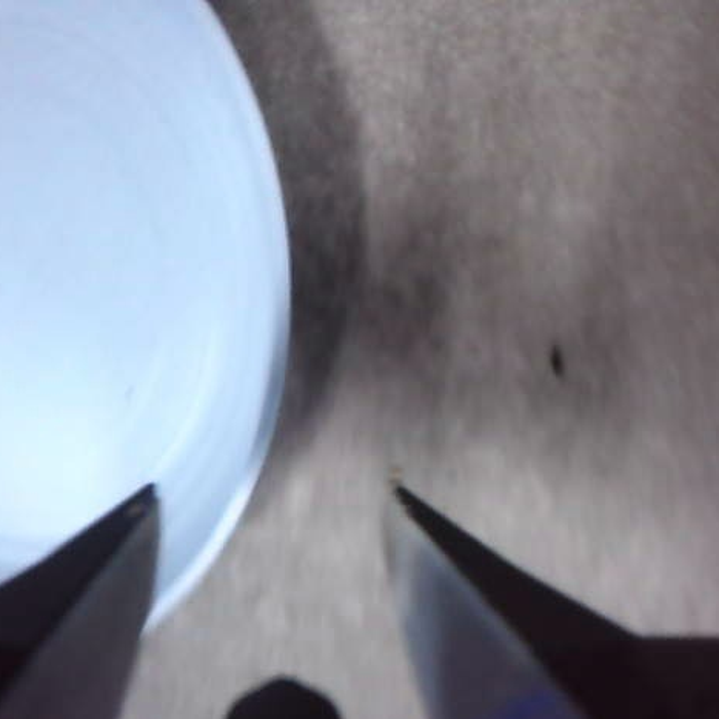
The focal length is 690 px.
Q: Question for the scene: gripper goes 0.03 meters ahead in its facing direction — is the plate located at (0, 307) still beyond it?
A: yep
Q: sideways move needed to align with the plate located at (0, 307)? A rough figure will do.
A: Close to 0.07 meters left.
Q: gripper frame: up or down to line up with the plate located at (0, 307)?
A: It's up in the gripper's frame.
